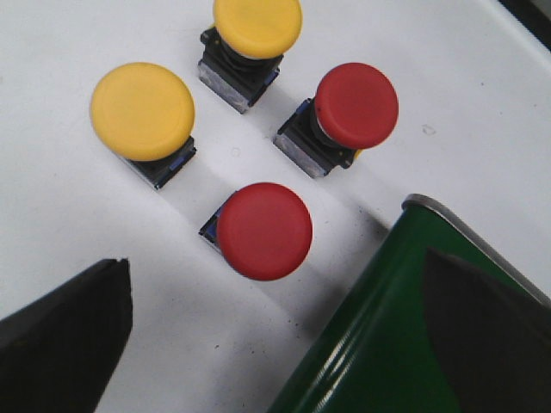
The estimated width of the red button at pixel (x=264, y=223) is 0.037 meters.
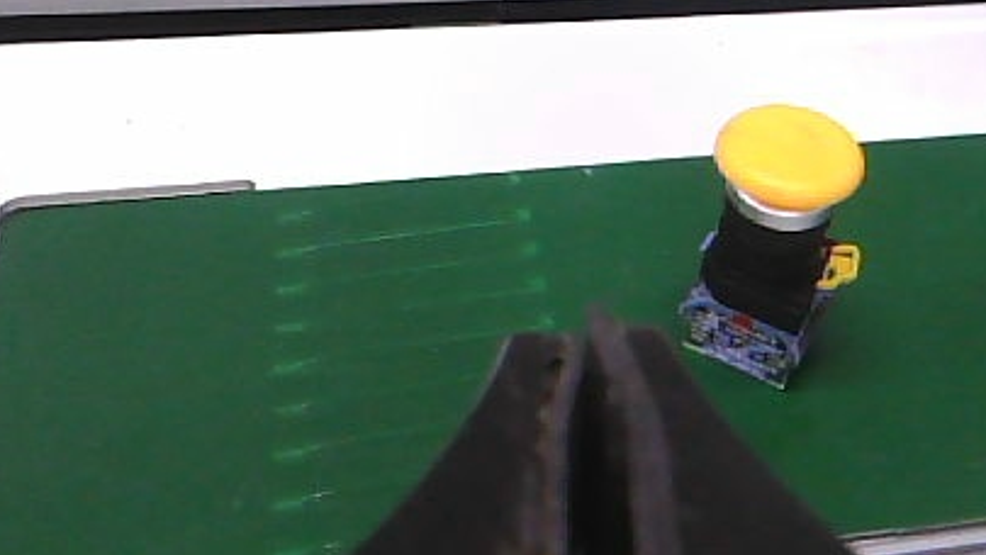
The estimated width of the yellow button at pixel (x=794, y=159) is 0.038 meters.
